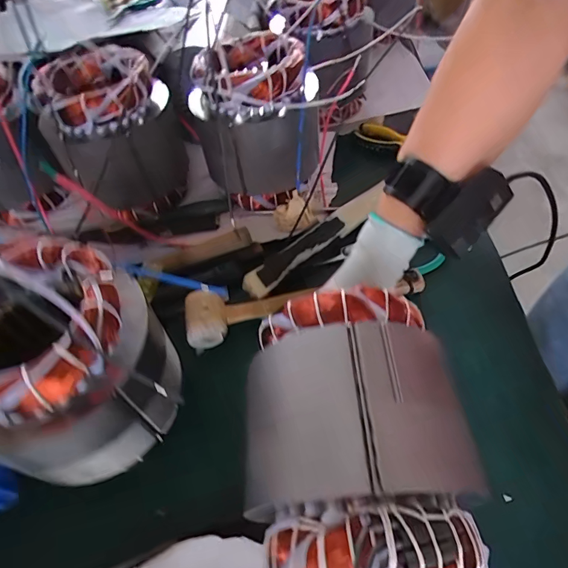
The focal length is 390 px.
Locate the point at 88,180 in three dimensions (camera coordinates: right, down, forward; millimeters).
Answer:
(-237, -125, 477)

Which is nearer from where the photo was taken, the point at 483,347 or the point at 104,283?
the point at 104,283

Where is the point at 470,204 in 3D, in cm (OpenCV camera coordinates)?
(14.2, -6.0, 30.0)

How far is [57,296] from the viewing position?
229mm

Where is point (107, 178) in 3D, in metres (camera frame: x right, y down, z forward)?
(-0.219, -0.130, 0.488)

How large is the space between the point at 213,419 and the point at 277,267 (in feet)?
0.578

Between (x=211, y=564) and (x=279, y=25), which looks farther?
(x=279, y=25)

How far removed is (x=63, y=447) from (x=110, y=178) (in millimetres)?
335

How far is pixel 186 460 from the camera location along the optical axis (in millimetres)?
380

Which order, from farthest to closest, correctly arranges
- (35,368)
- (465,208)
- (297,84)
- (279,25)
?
(279,25) → (297,84) → (465,208) → (35,368)

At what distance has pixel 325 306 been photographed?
0.284 metres

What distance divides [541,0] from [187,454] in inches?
17.85

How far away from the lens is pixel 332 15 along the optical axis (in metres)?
0.556

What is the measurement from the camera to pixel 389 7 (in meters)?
0.739

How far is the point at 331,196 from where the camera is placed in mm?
570

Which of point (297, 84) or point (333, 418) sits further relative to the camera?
point (297, 84)

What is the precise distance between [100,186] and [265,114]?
0.223 m

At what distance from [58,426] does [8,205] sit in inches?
16.34

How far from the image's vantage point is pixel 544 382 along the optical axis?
1.410 feet

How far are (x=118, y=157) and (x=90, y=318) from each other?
0.937 feet

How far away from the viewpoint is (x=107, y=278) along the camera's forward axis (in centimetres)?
27.2

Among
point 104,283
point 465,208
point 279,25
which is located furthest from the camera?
point 279,25

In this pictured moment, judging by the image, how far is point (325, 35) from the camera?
58.0 centimetres
